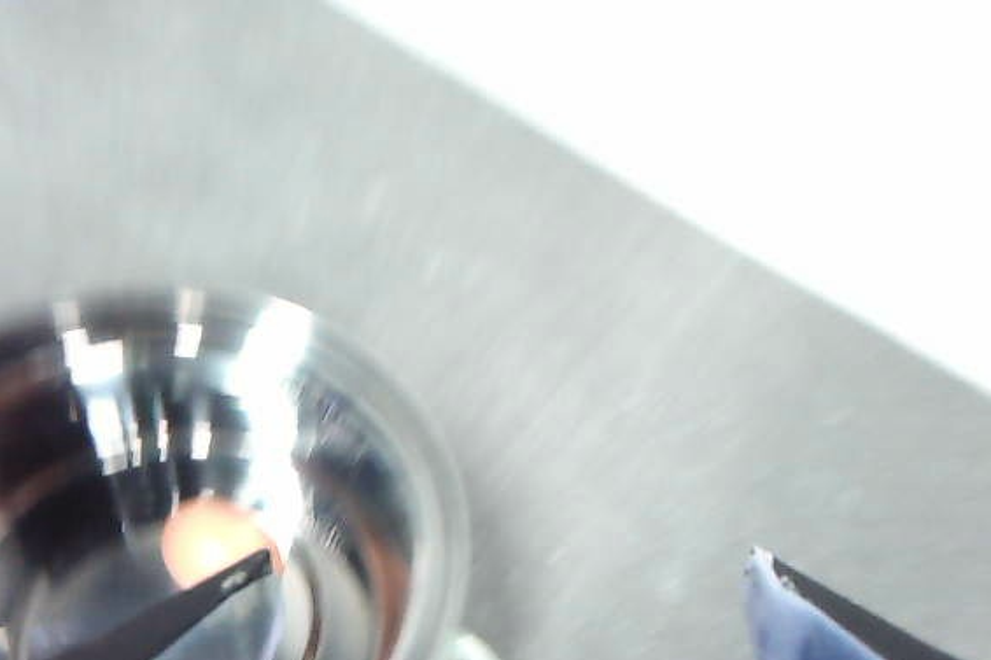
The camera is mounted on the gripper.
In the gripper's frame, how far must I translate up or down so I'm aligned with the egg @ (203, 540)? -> It's 12.2 centimeters down.
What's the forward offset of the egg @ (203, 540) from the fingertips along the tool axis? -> About 22.1 centimeters, forward only.
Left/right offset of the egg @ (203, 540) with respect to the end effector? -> I'd say 15.0 centimeters left.
